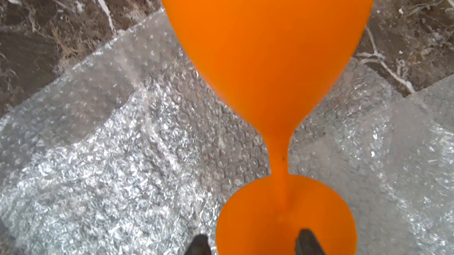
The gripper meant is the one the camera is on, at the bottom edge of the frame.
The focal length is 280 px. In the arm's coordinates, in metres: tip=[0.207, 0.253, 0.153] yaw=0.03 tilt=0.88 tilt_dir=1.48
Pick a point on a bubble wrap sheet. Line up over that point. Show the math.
Bubble wrap sheet: pixel (149, 180)
Going straight down, the gripper lands at: (239, 237)
Gap right in the picture ≈ -0.068 m
Gap up in the picture ≈ 0.036 m
Picture right, in the arm's axes = (cos(yaw), sin(yaw)) = (cos(0.03), sin(0.03)) = (1.000, 0.030)
Picture up, in the arm's axes = (-sin(yaw), cos(yaw)) = (-0.030, 1.000)
Move = gap right × picture right + gap up × picture up = -0.068 × (1.000, 0.030) + 0.036 × (-0.030, 1.000) = (-0.069, 0.034) m
New position = tip + move = (0.207, 0.253) + (-0.069, 0.034) = (0.138, 0.287) m
Length of the move = √((-0.069)² + 0.034²) = 0.077 m
Lined up before moving (within 0.02 m)? 0.077 ≥ 0.02, so no
